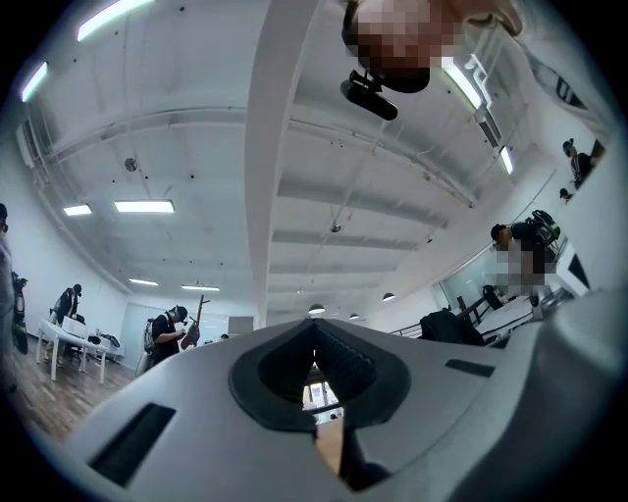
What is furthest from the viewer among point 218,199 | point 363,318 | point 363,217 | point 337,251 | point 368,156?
point 363,318

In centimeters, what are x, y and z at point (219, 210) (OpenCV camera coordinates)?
(-191.2, -78.6, 266.0)

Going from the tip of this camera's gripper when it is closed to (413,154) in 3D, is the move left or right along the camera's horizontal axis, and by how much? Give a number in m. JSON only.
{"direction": "right", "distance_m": 1.684}

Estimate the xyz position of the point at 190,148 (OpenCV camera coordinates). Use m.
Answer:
(-1.872, -1.537, 1.606)

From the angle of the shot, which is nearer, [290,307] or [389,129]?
[389,129]

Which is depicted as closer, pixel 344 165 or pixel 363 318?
pixel 344 165

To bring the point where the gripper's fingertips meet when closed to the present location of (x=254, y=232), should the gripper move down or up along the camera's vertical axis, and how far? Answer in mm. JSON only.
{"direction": "up", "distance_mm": 200}

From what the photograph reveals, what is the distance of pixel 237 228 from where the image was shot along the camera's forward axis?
124.38 inches

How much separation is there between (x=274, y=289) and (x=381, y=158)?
515.7 centimetres

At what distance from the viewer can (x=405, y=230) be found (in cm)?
401.2

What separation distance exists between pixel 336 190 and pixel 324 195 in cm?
23.9

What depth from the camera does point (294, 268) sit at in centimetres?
468.1

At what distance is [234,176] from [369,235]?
352.4 cm

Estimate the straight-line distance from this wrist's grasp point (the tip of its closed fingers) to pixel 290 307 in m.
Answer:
6.952

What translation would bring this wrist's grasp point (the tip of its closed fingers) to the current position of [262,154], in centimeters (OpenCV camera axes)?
(-31.3, -61.9, 66.0)

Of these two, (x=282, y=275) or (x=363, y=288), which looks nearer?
(x=282, y=275)

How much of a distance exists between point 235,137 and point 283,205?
145.7 centimetres

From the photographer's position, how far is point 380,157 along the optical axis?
2.073 metres

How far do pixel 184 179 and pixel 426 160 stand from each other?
4.319 metres

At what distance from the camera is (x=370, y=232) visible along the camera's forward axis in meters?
3.881

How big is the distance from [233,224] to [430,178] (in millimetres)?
4330

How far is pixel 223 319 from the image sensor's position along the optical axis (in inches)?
170.43

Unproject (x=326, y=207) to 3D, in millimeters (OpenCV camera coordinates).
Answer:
(265, -875, 3032)

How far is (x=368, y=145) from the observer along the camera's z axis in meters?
1.883

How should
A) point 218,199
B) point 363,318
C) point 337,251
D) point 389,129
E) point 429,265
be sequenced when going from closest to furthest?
point 389,129 < point 218,199 < point 337,251 < point 429,265 < point 363,318

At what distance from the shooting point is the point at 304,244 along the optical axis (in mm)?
3868

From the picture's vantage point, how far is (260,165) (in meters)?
0.821
